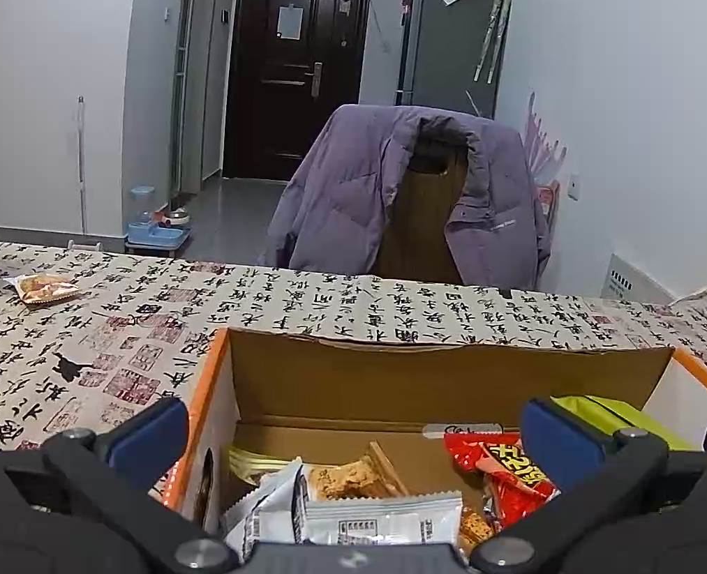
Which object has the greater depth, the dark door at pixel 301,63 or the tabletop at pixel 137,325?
The farther one is the dark door.
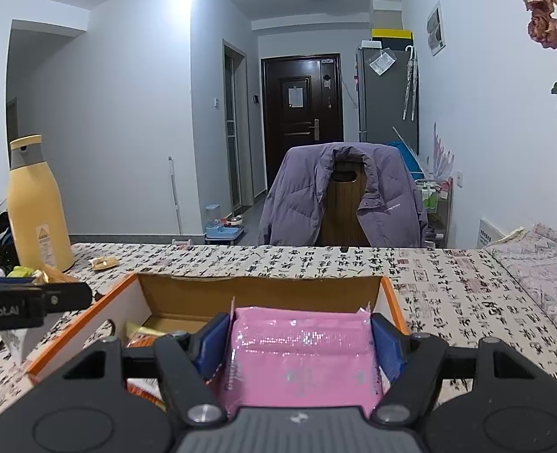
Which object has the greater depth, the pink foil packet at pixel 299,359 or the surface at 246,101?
The farther one is the surface at 246,101.
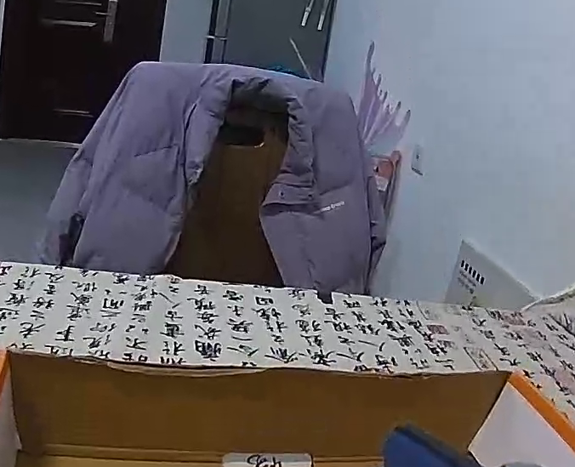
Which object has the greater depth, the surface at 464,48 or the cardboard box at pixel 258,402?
The farther one is the surface at 464,48.
